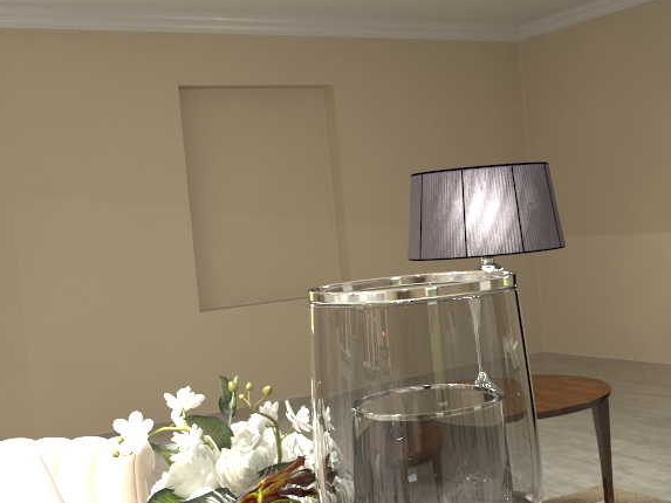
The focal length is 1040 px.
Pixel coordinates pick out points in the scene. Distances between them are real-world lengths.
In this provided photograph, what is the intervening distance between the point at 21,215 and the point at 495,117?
3.29 m

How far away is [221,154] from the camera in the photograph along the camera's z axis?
6.44 meters

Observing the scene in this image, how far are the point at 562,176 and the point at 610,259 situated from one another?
713 mm

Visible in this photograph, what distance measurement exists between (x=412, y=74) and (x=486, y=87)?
0.61m

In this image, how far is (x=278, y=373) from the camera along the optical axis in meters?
6.43

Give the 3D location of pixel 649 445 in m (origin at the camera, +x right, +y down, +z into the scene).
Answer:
(1.34, 0.83, 4.34)

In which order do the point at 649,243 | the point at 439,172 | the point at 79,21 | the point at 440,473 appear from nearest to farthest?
the point at 440,473 < the point at 439,172 < the point at 79,21 < the point at 649,243

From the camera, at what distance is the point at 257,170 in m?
6.55

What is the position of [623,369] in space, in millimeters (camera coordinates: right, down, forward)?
(1794, 734, 6339)

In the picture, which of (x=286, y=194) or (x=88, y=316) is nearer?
(x=88, y=316)

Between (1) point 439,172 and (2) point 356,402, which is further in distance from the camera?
(1) point 439,172

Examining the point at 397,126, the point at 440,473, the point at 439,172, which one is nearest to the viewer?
the point at 440,473

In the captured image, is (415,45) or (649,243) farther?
(415,45)

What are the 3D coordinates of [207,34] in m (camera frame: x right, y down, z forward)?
(-0.75, -1.29, 6.26)

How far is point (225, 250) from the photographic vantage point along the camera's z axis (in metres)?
6.44

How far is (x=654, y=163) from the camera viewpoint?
6.32 metres

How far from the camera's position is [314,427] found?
3.77 ft

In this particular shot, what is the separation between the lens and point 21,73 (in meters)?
5.76

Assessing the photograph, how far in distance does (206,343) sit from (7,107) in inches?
67.9

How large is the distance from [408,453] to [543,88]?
253 inches

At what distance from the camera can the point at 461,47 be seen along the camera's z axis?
7.13m

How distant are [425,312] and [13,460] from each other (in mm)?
1190

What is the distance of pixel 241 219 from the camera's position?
6.50 metres
